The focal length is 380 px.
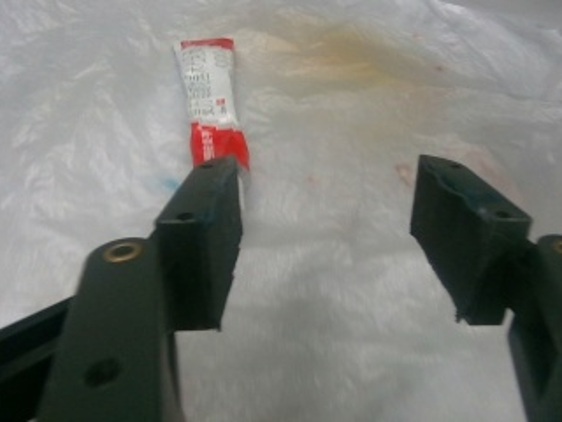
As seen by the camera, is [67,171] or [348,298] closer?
[348,298]

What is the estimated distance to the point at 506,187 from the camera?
0.172 m

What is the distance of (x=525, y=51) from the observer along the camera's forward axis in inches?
9.92

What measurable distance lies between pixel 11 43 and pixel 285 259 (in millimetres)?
180

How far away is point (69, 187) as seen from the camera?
15.2cm

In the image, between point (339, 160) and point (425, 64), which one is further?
point (425, 64)

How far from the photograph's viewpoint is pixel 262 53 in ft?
0.719

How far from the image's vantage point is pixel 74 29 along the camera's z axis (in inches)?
8.36

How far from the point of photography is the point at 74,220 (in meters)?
0.144

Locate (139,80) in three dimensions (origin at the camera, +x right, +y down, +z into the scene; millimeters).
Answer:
(-69, -64, 193)

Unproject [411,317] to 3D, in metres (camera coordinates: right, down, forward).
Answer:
(0.047, 0.038, 0.132)

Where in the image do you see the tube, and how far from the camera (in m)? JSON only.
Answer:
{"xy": [208, 97], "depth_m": 0.176}

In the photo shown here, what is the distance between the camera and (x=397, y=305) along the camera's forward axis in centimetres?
13.5

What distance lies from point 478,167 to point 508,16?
18.9cm

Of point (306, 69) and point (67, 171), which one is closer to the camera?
point (67, 171)

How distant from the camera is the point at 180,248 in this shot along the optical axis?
7.9 cm

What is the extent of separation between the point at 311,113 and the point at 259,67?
0.044 m

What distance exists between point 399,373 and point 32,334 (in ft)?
0.333
